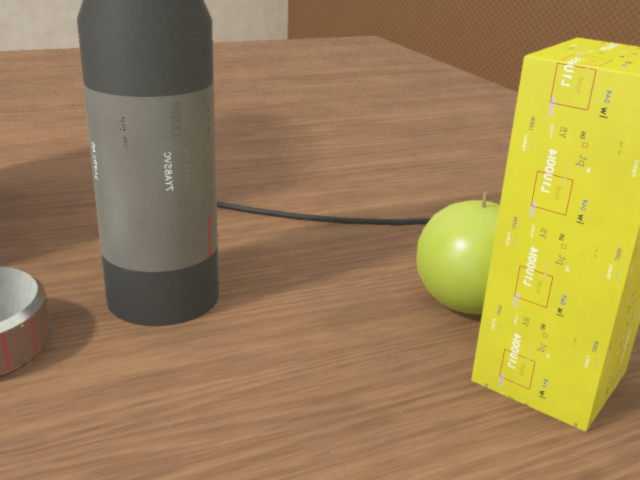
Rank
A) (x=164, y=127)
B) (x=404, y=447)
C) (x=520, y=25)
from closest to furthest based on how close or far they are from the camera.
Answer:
1. (x=404, y=447)
2. (x=164, y=127)
3. (x=520, y=25)

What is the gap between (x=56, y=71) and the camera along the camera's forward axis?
3.470ft

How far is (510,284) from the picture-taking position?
1.263ft

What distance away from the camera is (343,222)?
613 millimetres

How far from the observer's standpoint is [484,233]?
452mm

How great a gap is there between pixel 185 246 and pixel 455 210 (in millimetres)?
176

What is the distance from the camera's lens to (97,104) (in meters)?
0.406

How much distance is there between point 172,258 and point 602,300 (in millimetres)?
248

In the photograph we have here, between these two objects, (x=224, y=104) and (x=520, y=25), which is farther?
(x=520, y=25)

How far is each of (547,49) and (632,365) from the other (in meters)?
0.210

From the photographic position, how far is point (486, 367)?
1.354 ft

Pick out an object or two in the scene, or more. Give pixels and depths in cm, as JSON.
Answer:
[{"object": "box", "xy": [567, 235], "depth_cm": 35.6}]

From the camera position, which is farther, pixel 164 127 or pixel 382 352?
pixel 382 352

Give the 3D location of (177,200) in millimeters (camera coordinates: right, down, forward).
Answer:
(-85, -24, 429)

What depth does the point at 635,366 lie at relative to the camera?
1.456ft

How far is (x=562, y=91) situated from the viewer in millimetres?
334

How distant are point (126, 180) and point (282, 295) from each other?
142mm

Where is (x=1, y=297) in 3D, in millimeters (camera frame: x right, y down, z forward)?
(-186, 34, 420)
